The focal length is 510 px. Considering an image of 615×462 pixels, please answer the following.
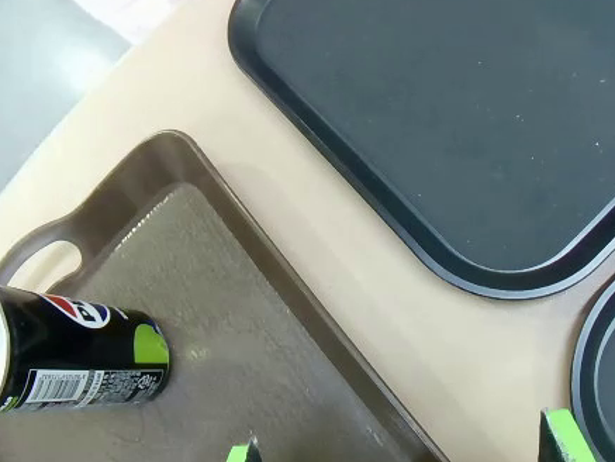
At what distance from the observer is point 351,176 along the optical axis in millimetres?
257

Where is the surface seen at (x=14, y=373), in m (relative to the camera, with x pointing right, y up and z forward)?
(-0.110, -0.049, 0.163)

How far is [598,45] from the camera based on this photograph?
239mm

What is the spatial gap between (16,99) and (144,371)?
136.1cm

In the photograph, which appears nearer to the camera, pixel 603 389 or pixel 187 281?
pixel 603 389

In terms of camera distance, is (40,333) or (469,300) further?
(469,300)

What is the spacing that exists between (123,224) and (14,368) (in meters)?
0.143

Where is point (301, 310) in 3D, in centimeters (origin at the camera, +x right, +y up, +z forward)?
(-0.3, -3.9, 25.1)

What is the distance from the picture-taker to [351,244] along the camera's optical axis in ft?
0.837

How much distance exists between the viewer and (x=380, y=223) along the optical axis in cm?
25.3

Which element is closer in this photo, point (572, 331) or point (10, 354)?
point (10, 354)

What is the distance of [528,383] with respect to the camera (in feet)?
0.705

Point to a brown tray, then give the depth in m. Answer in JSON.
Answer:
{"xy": [201, 316], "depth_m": 0.267}

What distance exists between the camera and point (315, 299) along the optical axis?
9.68 inches

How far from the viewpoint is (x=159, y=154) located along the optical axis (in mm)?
283

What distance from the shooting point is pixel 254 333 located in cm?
25.6

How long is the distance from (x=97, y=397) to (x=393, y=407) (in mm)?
138

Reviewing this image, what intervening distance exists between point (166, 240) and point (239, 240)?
0.046 meters
